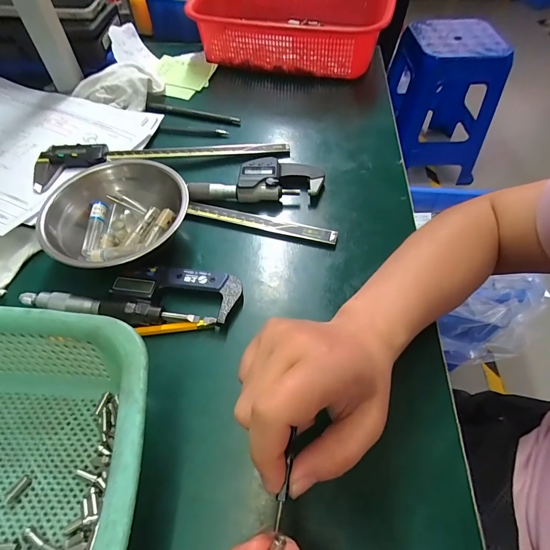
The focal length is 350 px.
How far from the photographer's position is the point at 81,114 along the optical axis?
0.449 metres

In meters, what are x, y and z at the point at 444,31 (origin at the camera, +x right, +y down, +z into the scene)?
(0.544, -0.782, 1.139)

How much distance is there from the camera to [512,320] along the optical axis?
23.65 inches

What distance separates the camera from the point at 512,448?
325 millimetres

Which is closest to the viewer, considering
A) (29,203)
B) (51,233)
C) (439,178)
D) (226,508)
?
(226,508)

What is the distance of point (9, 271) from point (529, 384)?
814mm

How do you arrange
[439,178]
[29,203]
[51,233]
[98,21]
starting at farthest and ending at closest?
[439,178], [98,21], [29,203], [51,233]

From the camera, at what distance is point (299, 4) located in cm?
56.6

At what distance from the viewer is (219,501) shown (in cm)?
23.1

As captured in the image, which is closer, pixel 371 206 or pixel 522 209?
pixel 522 209

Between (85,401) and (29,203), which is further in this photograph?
(29,203)

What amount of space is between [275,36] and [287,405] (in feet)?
1.564

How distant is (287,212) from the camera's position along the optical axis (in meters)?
0.390

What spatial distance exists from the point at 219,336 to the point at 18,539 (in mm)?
177

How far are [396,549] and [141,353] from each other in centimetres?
19.7

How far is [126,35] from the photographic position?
49.9 cm

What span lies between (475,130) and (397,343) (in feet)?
4.352

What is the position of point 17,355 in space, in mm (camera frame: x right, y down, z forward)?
(-198, 62, 272)

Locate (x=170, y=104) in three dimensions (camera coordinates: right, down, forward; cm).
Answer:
(-14.1, -22.9, 47.5)

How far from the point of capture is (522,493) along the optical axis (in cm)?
29.9

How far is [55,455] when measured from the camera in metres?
0.242

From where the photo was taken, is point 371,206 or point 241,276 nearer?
point 241,276

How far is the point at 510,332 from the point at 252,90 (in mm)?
571
